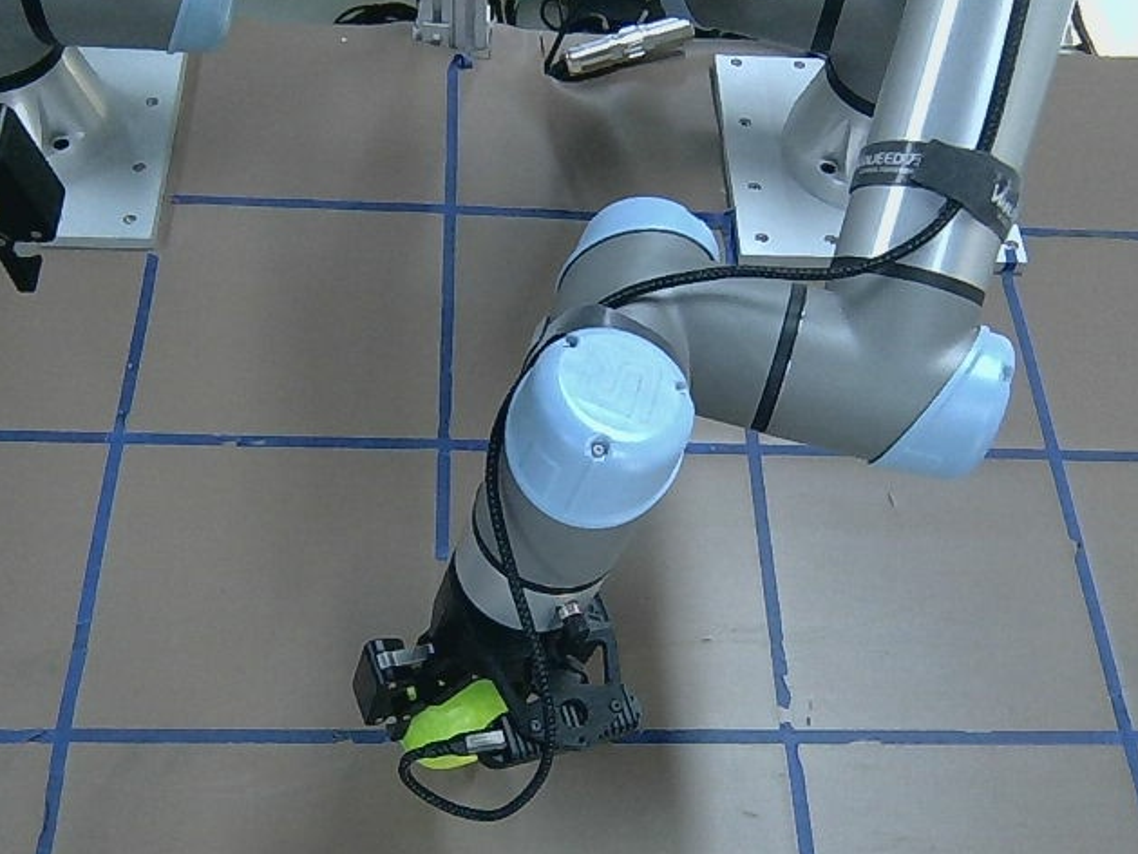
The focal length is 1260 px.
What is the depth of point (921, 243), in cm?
57.9
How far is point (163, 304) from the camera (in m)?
1.028
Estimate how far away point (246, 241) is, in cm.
106.0
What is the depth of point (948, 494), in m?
0.970
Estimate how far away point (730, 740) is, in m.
0.863
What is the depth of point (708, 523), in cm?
94.7
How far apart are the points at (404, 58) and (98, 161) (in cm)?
29.6
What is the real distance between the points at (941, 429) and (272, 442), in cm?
54.2
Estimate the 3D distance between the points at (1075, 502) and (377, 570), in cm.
53.7
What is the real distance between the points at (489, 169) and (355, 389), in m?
0.264
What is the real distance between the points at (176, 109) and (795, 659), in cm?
73.2
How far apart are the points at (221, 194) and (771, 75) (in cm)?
51.8
